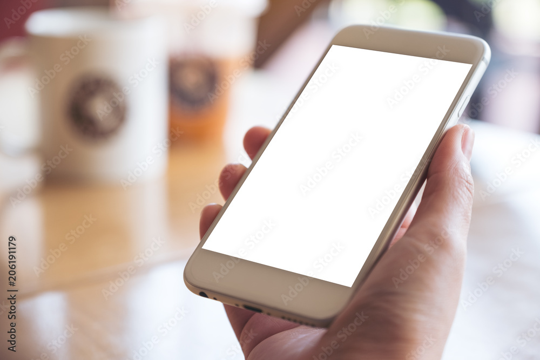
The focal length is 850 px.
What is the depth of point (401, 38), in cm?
36.8
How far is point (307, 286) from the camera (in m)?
0.314
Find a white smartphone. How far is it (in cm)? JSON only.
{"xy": [337, 172], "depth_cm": 34.8}
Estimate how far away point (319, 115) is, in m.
0.368
